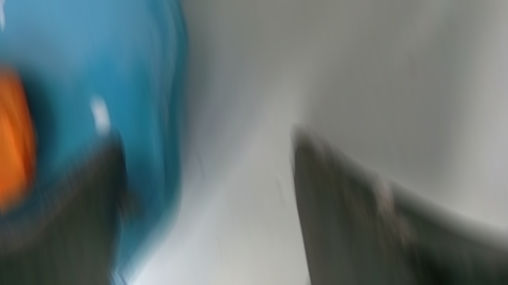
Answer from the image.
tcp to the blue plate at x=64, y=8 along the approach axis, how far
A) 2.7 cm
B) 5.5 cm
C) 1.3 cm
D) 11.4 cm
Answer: B
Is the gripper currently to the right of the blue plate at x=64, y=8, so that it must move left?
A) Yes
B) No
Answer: A
